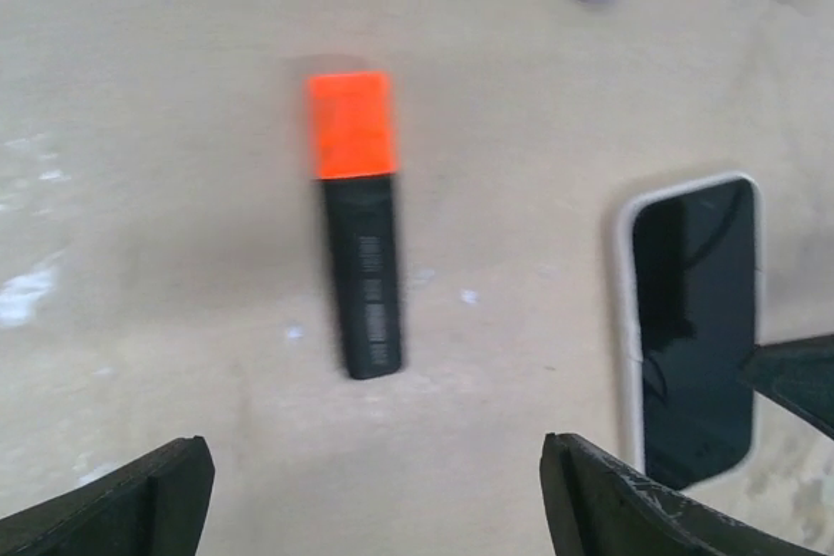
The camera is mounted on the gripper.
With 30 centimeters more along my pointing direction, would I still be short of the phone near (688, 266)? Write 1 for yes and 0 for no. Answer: 0
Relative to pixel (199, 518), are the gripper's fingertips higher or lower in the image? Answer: higher
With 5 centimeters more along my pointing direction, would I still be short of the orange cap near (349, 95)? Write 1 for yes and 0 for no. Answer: 1
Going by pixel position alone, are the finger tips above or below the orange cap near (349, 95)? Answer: below
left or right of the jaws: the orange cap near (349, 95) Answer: left
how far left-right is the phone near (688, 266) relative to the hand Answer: right: 12.8 centimeters
